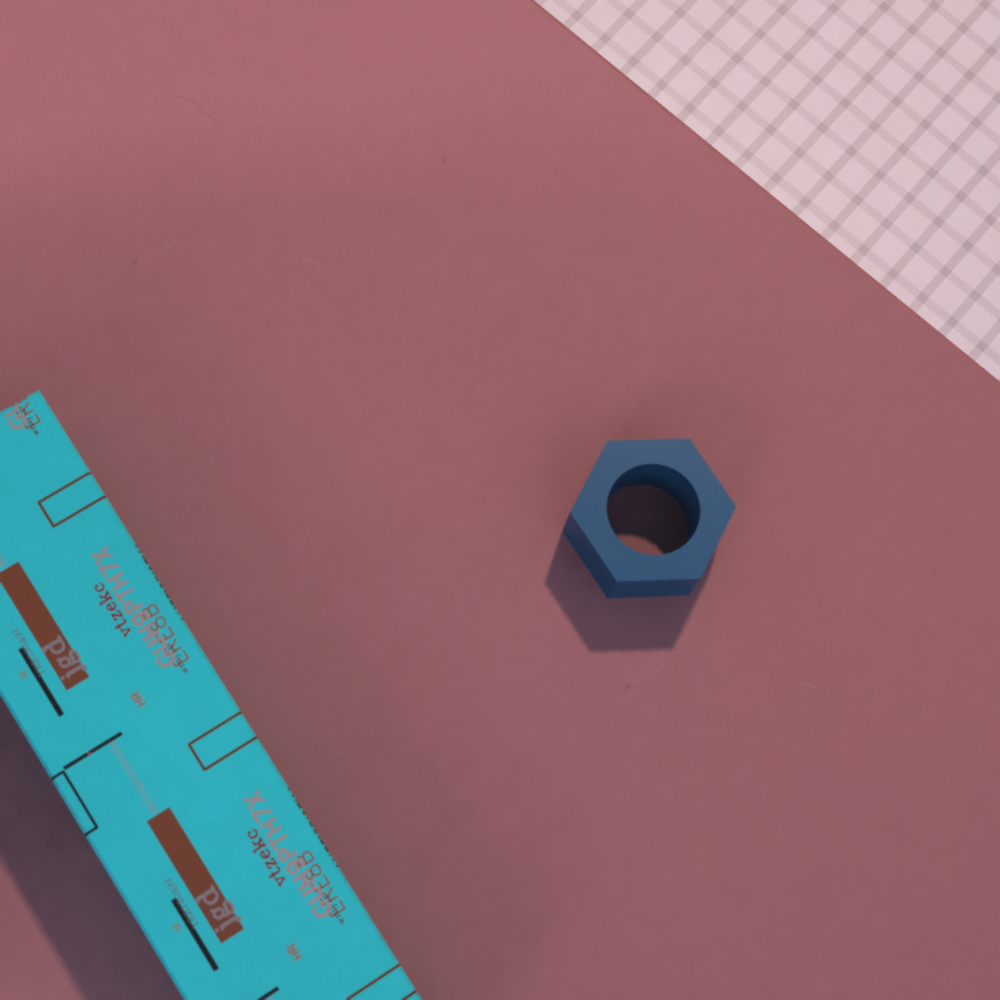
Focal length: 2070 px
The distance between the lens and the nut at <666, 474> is 55 cm.
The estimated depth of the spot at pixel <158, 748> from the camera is 51 cm.
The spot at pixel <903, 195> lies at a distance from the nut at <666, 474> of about 115 cm.
